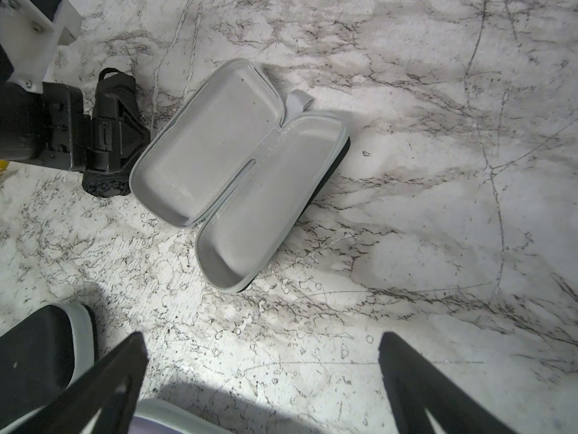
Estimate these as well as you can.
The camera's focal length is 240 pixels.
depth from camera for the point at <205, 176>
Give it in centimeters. 25.7 centimeters from the camera.
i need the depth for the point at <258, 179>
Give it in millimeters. It's roughly 260 millimeters from the lens.
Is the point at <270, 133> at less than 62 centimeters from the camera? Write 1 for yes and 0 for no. 1
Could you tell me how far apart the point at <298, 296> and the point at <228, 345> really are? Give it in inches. roughly 3.0 inches
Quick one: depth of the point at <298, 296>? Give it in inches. It's 8.8 inches away.
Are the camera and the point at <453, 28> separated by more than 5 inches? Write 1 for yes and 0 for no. 1
